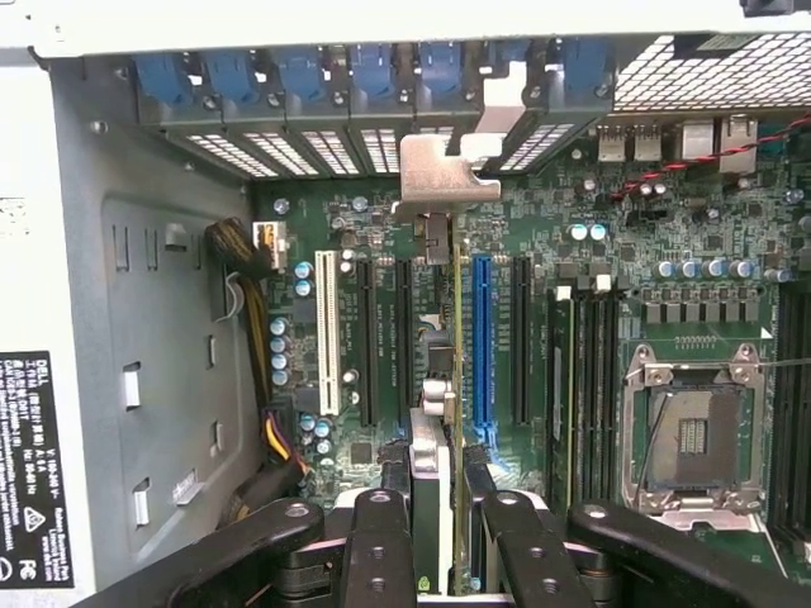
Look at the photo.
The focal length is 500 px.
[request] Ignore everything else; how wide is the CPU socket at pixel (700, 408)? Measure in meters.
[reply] 0.076m
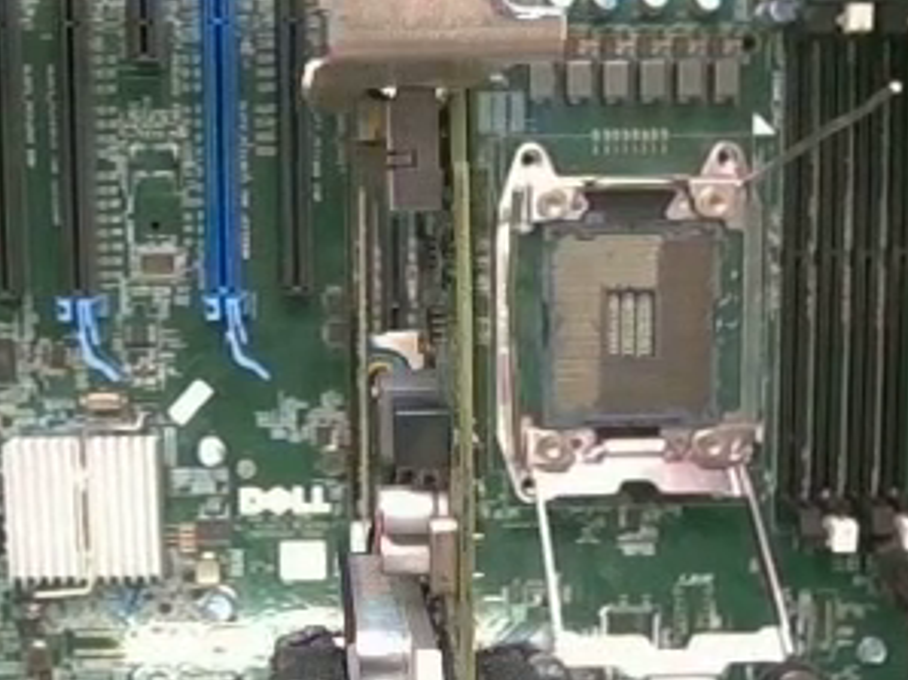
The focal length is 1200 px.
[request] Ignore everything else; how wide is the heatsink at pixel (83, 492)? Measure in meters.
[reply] 0.044m
